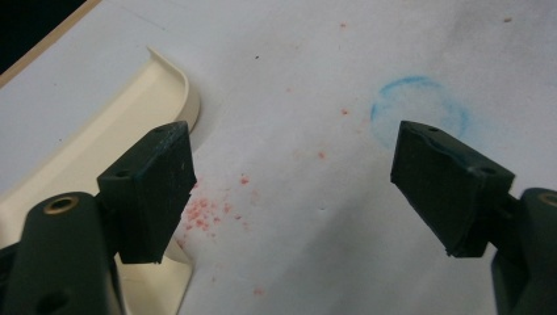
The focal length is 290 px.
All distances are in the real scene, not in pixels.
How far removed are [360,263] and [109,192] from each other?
102mm

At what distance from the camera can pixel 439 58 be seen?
0.520ft

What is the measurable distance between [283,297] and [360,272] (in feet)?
0.120

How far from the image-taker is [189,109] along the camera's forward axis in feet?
0.608

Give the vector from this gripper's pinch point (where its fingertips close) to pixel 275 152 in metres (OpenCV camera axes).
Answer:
(-0.007, 0.002, 0.058)

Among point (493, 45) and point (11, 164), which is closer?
point (493, 45)

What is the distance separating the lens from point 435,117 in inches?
5.67

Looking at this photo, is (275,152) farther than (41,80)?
No

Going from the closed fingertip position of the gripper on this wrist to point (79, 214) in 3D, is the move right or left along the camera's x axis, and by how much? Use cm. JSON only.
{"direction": "left", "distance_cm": 5.2}

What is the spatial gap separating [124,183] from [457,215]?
0.088 m

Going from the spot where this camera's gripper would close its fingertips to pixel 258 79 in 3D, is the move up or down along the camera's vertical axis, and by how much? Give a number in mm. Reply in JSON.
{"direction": "up", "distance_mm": 50}

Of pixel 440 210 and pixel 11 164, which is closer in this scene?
pixel 440 210

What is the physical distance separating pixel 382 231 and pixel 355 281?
0.025 meters

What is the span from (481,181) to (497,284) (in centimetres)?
2.5

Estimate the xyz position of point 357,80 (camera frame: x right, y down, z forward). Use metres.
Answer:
(0.047, -0.046, 0.170)

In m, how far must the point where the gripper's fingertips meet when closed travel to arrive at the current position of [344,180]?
0.050

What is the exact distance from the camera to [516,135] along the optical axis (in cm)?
12.8

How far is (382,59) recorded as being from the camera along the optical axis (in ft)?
0.560

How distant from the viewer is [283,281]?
0.434 feet

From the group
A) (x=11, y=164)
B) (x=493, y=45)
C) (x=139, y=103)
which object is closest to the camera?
(x=493, y=45)

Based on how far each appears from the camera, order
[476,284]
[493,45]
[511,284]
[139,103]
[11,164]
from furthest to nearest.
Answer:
[11,164]
[139,103]
[493,45]
[476,284]
[511,284]

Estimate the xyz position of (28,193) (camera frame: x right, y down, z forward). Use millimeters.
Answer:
(-194, 28, 219)

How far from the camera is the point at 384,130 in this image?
0.492 feet

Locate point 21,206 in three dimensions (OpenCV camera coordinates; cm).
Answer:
(-19.5, 3.7, 21.4)

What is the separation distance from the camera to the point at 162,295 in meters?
0.141

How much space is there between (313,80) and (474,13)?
0.100 meters

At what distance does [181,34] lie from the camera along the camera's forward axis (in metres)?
0.255
